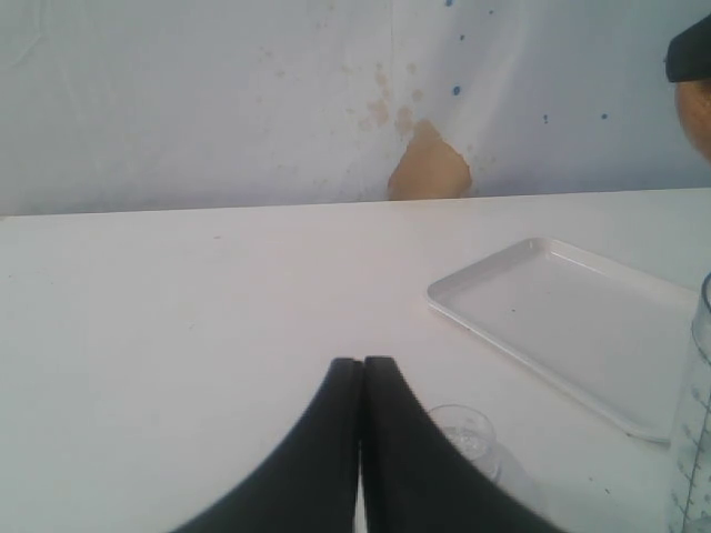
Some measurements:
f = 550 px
- how far the tray at <557, 315> from the spot at <524, 166>
[cm]
- 31 centimetres
- Depth of the tray at <557, 315> from the viewer? [cm]
- 47 centimetres
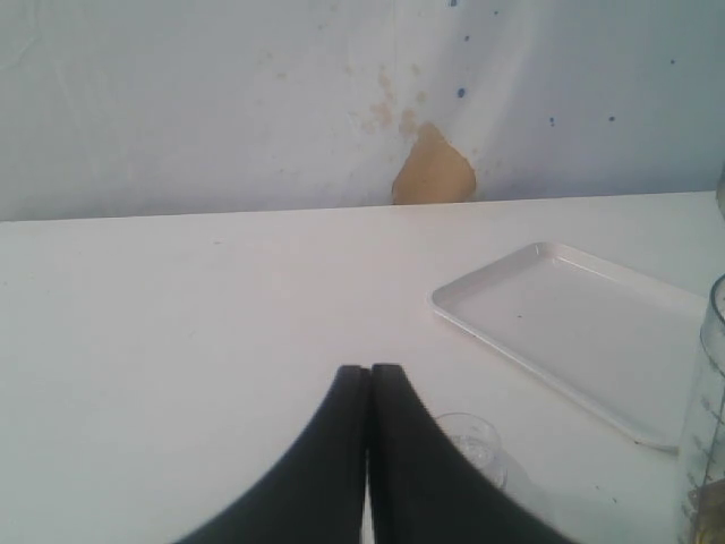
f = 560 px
- how far the spot at <301, 209> from the tray at <577, 330>
[cm]
- 42 centimetres
- Depth of the tray at <577, 330> from the viewer? [cm]
- 46 centimetres
